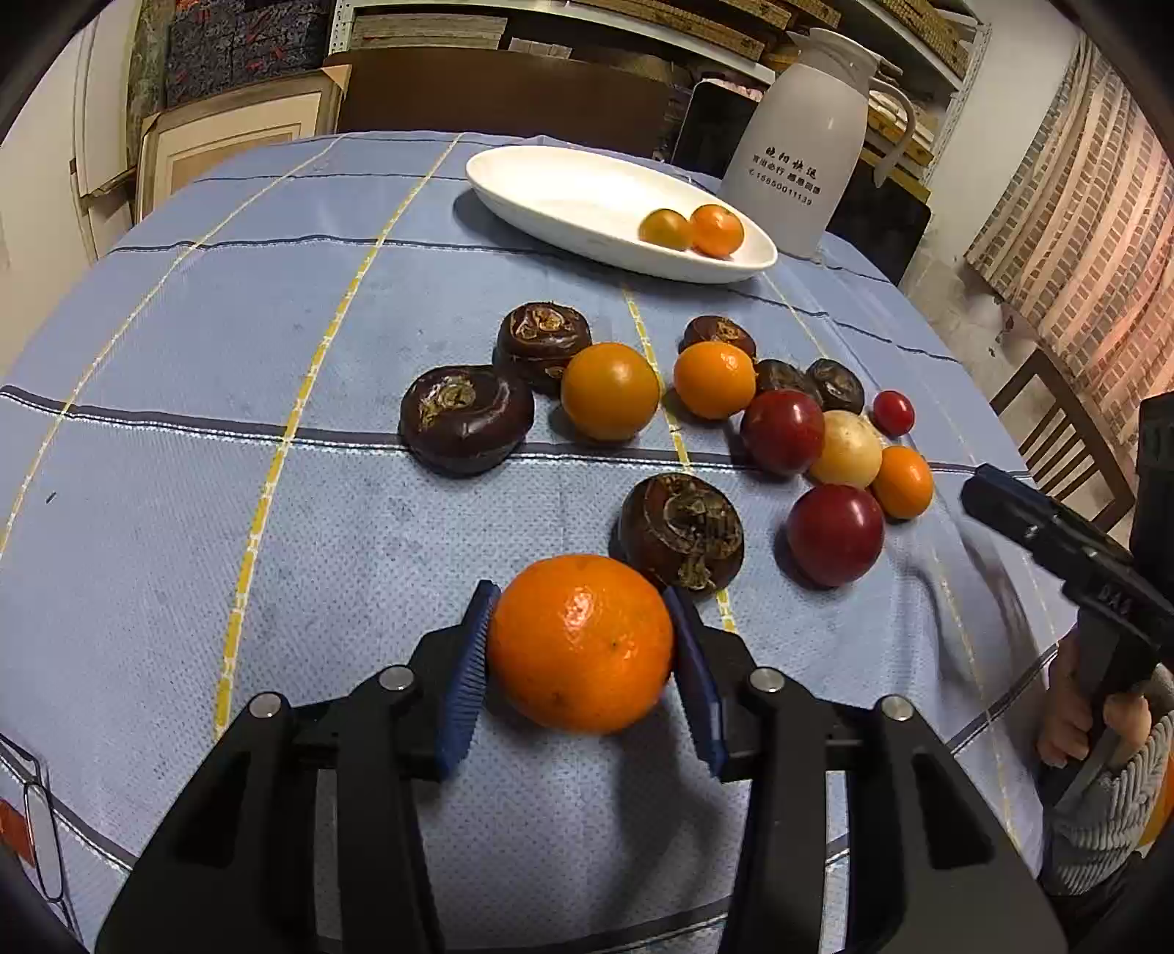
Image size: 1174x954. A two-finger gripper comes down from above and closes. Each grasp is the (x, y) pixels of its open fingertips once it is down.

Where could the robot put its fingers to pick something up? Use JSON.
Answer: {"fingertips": [[551, 374], [666, 443]]}

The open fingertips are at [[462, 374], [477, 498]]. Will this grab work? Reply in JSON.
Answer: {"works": true}

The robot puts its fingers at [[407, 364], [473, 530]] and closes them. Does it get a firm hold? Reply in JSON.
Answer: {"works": true}

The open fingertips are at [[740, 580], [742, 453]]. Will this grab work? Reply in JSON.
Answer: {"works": false, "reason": "misses"}

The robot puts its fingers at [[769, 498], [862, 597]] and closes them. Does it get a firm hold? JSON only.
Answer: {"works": true}

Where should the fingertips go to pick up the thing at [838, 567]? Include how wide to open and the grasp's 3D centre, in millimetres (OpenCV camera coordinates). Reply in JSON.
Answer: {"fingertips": [[740, 503], [885, 589]], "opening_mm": 78, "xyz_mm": [94, 26, 159]}

